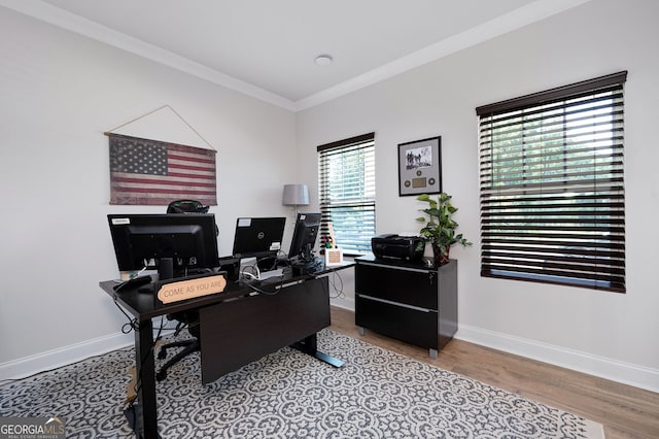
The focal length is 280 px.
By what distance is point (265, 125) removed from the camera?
12.5 ft

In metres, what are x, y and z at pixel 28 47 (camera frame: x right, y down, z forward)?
(-2.35, -1.34, 2.19)

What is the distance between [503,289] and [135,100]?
3.83m

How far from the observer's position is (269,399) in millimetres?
1870

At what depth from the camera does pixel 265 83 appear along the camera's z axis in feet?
11.7

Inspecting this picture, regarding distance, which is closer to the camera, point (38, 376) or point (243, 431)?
point (243, 431)

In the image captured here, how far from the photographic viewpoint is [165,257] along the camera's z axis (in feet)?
5.35

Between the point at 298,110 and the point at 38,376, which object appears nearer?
the point at 38,376

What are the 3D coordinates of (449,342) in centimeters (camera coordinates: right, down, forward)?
(113, 116, 264)

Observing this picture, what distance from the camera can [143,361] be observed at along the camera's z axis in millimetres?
1421

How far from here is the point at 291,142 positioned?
4168 millimetres

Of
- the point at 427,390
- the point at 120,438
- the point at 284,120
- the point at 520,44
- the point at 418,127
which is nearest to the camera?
the point at 120,438

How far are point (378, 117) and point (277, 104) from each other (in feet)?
5.00

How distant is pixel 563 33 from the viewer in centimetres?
216

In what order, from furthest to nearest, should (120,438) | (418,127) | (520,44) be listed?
(418,127) → (520,44) → (120,438)

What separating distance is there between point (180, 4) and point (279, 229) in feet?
6.34

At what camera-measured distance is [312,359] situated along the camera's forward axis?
2385mm

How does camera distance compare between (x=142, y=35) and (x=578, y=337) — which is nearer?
(x=578, y=337)

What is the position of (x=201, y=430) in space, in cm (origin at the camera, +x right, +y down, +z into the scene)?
(-73, 120, 160)

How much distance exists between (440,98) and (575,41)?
102 centimetres

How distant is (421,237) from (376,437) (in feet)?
5.41

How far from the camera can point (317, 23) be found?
244 cm

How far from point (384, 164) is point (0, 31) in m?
3.38
